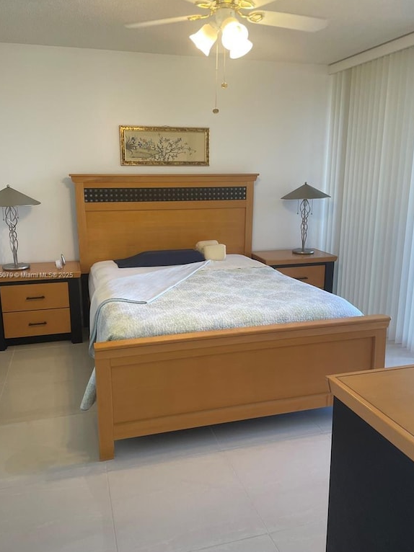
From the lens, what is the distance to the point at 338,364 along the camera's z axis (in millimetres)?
2580

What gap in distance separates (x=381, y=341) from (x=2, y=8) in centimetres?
314

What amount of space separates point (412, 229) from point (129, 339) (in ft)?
8.16

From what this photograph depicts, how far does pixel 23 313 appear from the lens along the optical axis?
3.65 metres

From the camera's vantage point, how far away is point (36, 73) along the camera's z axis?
3793mm

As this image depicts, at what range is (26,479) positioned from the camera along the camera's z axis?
2.12 m

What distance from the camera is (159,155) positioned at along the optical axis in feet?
13.8

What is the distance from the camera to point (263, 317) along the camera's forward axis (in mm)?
2527

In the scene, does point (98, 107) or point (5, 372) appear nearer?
point (5, 372)

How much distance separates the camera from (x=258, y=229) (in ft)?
15.2

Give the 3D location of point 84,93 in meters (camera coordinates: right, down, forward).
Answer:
(-1.07, -1.60, 3.93)

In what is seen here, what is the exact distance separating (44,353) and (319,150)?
130 inches

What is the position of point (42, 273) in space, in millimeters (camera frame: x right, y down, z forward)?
(-1324, -21, 3638)

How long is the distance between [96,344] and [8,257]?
226 centimetres

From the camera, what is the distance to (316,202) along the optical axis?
15.6ft

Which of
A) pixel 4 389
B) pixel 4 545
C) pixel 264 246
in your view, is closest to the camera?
pixel 4 545

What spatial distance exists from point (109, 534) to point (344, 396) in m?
1.24

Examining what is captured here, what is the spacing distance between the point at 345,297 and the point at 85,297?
8.23ft

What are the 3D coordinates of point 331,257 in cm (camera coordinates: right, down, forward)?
(120, -18, 433)

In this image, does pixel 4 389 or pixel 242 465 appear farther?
pixel 4 389

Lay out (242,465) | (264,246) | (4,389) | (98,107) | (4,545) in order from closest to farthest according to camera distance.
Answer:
(4,545)
(242,465)
(4,389)
(98,107)
(264,246)

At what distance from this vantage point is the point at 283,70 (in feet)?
14.3

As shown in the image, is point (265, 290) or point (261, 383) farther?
point (265, 290)
